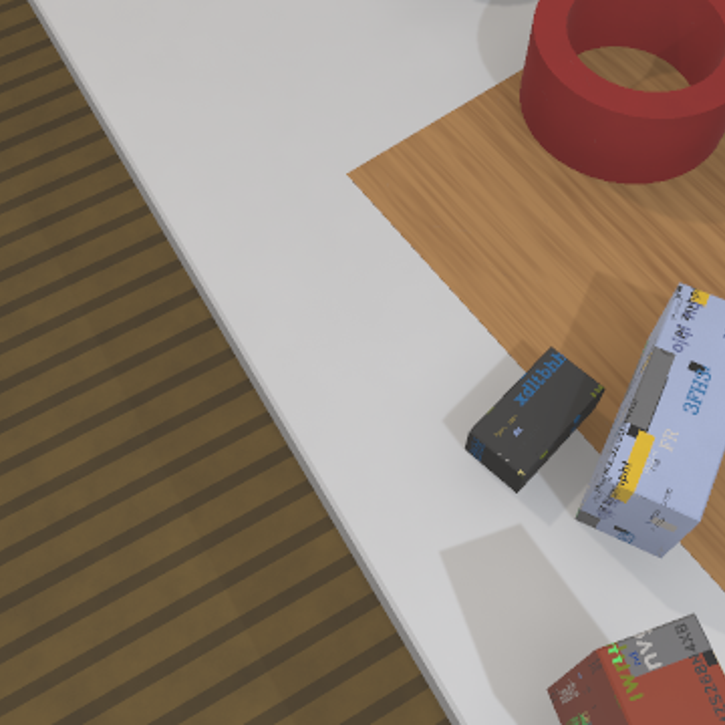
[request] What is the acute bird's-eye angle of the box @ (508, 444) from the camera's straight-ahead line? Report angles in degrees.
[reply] About 45°
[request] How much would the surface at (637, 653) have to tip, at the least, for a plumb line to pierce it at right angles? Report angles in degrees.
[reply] About 0°
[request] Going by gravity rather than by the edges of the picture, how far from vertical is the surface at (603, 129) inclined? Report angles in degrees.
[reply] About 0°
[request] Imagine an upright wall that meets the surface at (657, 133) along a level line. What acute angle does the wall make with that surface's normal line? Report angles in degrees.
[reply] About 90°
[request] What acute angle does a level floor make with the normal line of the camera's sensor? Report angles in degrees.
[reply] About 64°
